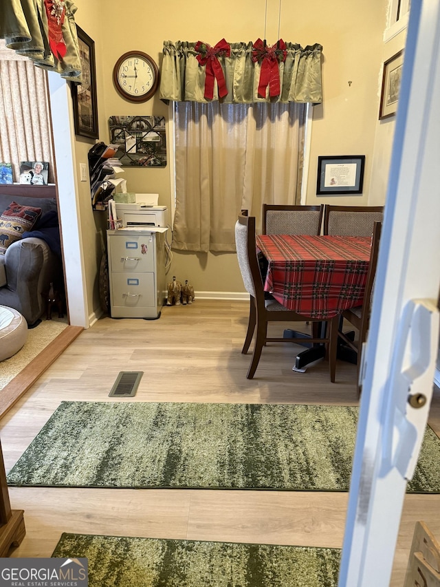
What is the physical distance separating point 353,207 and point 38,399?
263cm

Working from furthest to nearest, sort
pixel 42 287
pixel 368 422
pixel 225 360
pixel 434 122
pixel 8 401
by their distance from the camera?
1. pixel 42 287
2. pixel 225 360
3. pixel 8 401
4. pixel 368 422
5. pixel 434 122

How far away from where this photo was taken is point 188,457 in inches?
72.4

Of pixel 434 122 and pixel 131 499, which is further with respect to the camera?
pixel 131 499

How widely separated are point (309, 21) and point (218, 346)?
113 inches

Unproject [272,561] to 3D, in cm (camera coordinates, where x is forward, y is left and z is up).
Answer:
(136, -17, -89)

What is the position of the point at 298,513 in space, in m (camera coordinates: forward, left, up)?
(1.55, -0.30, -0.84)

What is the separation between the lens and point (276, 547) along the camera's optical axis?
1.41 metres

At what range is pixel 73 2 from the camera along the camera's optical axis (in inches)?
108

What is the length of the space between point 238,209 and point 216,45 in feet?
4.53

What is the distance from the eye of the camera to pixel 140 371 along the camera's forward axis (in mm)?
2621

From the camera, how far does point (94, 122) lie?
134 inches

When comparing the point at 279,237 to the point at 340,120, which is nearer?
the point at 279,237

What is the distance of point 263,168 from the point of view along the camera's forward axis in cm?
378

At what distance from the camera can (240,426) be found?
207 centimetres

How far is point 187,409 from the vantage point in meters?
2.20

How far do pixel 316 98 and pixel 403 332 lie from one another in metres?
3.59

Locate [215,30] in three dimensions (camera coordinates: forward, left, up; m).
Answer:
(3.53, 0.04, 2.27)

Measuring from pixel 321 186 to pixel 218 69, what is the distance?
4.45 feet

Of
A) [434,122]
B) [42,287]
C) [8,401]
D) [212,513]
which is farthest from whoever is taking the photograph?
[42,287]

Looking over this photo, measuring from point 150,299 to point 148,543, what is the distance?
230 centimetres

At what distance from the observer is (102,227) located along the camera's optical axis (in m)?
3.70

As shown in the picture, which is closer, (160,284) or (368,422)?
(368,422)
